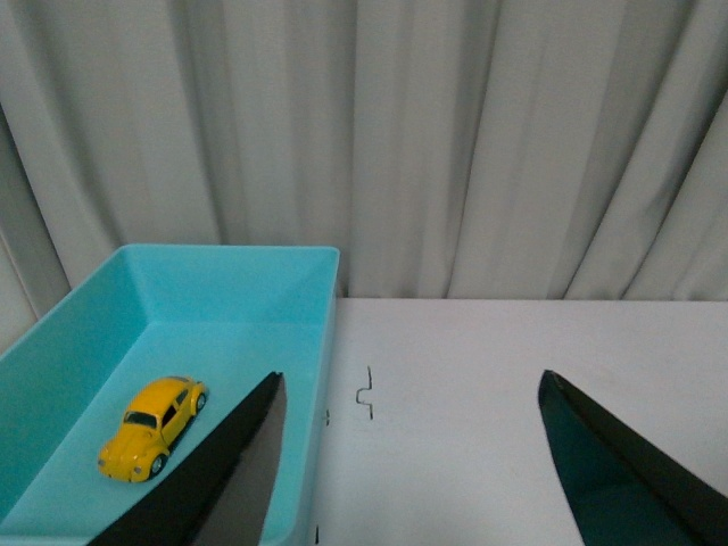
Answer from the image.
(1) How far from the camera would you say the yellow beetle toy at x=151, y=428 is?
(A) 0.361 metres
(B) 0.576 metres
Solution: A
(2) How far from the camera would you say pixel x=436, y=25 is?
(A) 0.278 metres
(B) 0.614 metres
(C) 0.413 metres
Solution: C
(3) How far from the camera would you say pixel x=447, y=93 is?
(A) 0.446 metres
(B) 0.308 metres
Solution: A
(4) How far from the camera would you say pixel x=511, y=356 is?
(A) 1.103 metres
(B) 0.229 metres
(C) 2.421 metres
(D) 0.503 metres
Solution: D
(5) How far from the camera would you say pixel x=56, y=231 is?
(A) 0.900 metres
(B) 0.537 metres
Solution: B
